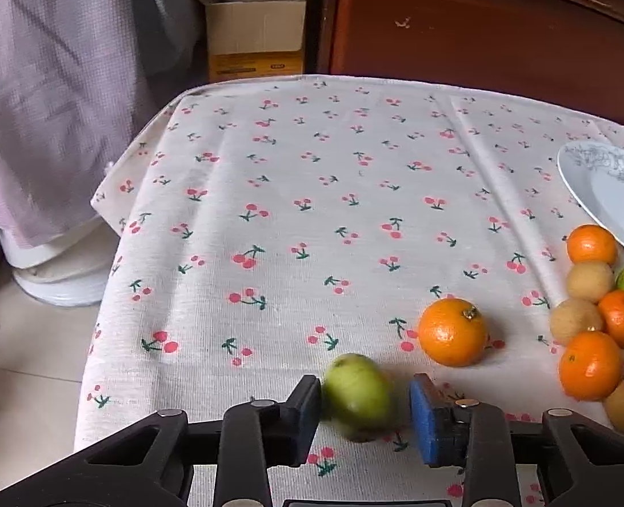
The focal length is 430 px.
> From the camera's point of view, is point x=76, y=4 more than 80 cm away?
Nope.
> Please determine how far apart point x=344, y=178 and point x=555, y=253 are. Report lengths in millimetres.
147 mm.
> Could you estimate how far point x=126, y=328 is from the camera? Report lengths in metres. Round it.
0.18 m.
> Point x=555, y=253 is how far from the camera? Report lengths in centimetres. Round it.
24 cm.
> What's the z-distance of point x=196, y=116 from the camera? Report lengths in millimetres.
338 mm.
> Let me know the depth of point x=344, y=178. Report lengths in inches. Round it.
11 in.
